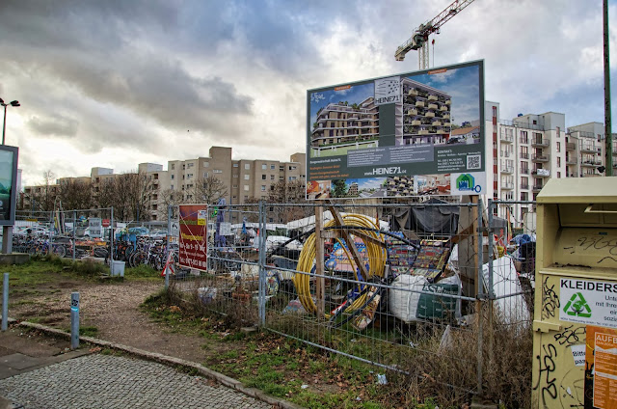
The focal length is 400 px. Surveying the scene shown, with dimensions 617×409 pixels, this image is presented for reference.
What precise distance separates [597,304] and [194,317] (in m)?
6.31

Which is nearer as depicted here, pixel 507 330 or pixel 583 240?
pixel 583 240

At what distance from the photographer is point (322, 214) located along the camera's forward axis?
24.3 feet

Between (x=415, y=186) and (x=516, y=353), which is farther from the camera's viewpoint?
(x=415, y=186)

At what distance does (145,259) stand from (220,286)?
9.42 meters

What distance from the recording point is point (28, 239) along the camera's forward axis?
60.5 ft

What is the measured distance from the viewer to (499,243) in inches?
206

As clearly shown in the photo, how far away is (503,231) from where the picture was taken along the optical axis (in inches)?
176

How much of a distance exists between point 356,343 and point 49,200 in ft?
194

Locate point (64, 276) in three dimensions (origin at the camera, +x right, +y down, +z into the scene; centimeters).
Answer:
(-786, 231, 1277)

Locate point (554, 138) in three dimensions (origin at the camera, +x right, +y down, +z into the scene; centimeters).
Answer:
(4590, -1230, 7400)

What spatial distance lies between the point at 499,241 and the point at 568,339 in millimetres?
2058

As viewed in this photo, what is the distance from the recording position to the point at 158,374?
4918mm

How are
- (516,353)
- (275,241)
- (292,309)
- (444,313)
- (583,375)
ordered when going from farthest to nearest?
(275,241)
(292,309)
(444,313)
(516,353)
(583,375)

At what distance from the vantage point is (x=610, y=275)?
9.57 ft

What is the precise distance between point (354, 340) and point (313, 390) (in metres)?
1.35

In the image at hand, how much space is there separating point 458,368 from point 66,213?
17.0 metres

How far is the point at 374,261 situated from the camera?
780 cm

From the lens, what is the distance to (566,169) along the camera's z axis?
78312 mm

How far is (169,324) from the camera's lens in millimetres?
7105

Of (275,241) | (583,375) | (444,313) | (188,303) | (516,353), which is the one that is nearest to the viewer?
(583,375)

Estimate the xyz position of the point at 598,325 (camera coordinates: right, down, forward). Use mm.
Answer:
(2153, 899, 2951)

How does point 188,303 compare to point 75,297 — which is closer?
point 75,297
